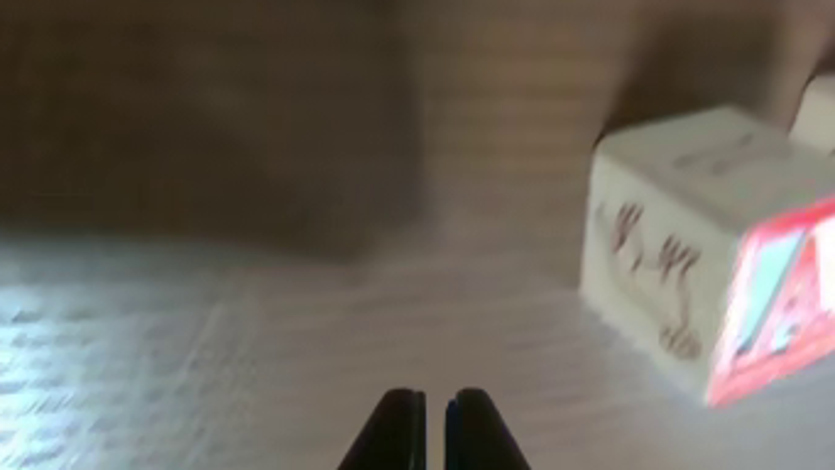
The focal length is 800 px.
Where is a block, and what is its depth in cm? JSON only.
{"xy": [735, 223], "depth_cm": 10.2}
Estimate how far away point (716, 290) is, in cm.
10.5
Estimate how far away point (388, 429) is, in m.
0.08
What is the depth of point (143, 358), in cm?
10.1
